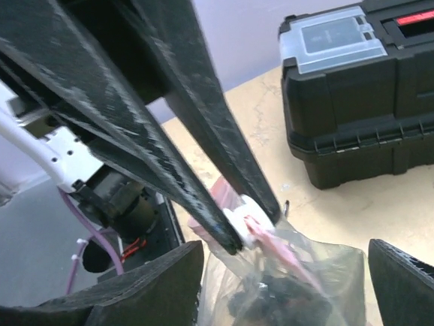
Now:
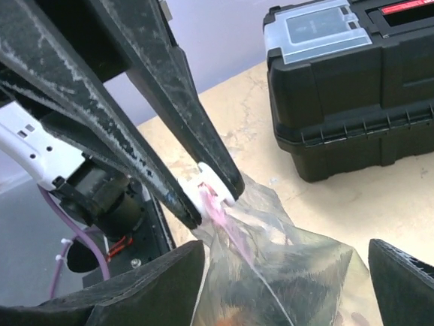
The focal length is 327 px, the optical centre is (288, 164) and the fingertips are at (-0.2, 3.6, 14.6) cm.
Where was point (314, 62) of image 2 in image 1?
[328, 72]
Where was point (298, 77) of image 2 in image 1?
[313, 87]
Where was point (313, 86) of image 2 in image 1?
[327, 96]
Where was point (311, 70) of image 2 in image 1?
[325, 81]
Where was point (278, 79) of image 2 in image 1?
[292, 89]
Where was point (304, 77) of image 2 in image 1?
[318, 87]
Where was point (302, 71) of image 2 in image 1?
[316, 81]
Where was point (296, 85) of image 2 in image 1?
[310, 94]
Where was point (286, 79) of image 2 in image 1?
[301, 89]
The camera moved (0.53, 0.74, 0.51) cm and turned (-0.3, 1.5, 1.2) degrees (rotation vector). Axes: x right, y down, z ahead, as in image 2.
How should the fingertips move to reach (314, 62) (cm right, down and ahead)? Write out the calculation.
Same point in image 1: (328, 72)
Lens distortion: small
Corrected for the turn = (328, 72) rotated by (0.3, -1.5, -1.2) degrees = (317, 70)
Disparity in y = 70 - 62 = 8 px, too small to triangulate
Depth ≈ 36.6 cm
Right of the camera = (x - centre x) × depth / focal length = (314 - 288) × 36.6 / 327 = 2.9 cm
Down from the camera = (y - centre y) × depth / focal length = (62 - 164) × 36.6 / 327 = -11.4 cm
Offset = (right, down, depth) - fingertips = (2.9, -11.4, 36.6) - (-0.2, 3.6, 14.6) = (3.1, -15.0, 22.0) cm
Would closing now pinch that exact spot? no
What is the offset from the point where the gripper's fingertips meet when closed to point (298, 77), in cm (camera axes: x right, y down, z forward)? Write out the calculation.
Same point in image 1: (313, 87)
Lens distortion: small
Corrected for the turn = (313, 87) rotated by (0.3, -1.5, -1.2) degrees = (303, 85)
Disparity in y = 85 - 77 = 8 px, too small to triangulate
Depth ≈ 37.3 cm
Right of the camera = (x - centre x) × depth / focal length = (298 - 288) × 37.3 / 327 = 1.1 cm
Down from the camera = (y - centre y) × depth / focal length = (77 - 164) × 37.3 / 327 = -9.9 cm
Offset = (right, down, depth) - fingertips = (1.1, -9.9, 37.3) - (-0.2, 3.6, 14.6) = (1.3, -13.5, 22.7) cm
Would closing now pinch that exact spot? no
